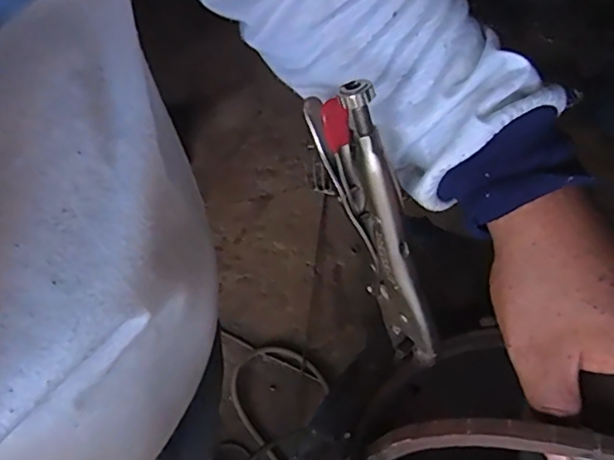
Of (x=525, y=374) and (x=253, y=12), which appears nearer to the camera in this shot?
(x=525, y=374)

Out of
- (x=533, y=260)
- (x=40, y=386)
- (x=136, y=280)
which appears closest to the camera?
(x=40, y=386)

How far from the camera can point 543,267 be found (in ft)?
0.82

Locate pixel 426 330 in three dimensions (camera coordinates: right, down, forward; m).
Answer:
(0.066, 0.055, 0.319)

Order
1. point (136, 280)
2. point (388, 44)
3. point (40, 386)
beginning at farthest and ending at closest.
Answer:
point (388, 44) > point (136, 280) > point (40, 386)

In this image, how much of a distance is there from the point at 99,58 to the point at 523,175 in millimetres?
189

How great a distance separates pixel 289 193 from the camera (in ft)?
5.34

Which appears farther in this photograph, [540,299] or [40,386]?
[540,299]

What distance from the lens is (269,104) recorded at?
179.7 cm

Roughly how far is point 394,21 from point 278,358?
1.08 meters

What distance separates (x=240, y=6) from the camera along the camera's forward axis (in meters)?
0.31

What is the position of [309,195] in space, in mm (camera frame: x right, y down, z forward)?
(8, -96, 1613)

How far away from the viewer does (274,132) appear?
1773mm

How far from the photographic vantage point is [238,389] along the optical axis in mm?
1240

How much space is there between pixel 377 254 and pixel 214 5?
15.6 cm

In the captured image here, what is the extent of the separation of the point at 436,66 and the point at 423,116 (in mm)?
24

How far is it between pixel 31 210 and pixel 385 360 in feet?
0.77

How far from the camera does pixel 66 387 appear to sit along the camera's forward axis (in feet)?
0.72

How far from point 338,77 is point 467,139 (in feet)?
0.26

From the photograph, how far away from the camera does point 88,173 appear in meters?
0.23

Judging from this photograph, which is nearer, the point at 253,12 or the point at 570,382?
the point at 570,382

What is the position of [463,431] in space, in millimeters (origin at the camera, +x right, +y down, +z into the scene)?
(72, 93, 266)

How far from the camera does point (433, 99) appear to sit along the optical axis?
0.27 meters
